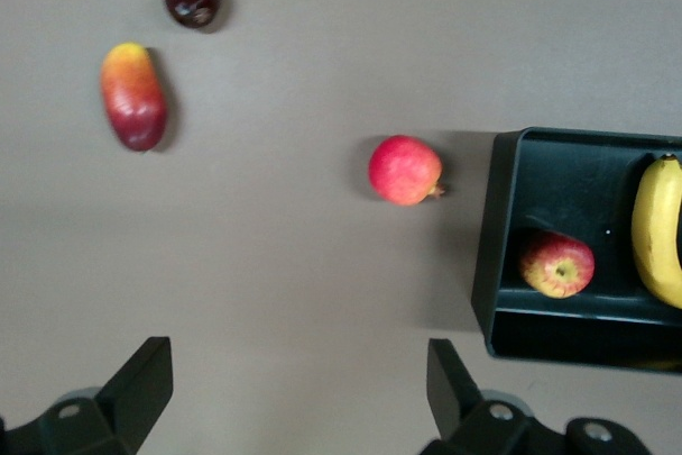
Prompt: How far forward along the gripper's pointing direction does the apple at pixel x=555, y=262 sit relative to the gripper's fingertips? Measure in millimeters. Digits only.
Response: 298

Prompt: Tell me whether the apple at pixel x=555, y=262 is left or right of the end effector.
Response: right

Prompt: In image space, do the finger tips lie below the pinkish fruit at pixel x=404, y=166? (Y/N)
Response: Y

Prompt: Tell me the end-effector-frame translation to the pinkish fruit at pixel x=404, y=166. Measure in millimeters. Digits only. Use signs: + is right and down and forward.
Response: 91, -68, 296

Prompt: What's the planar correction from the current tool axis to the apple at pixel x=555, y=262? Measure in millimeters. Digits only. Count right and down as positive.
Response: 256, 34

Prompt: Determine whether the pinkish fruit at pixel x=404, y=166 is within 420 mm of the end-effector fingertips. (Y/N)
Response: Y

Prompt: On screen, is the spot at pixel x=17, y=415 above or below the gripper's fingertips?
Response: below

